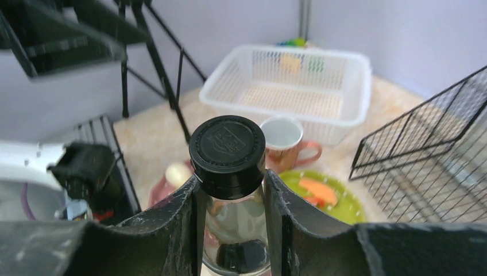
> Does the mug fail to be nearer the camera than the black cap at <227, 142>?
Yes.
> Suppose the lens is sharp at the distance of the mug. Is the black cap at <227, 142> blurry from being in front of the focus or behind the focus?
In front of the focus.
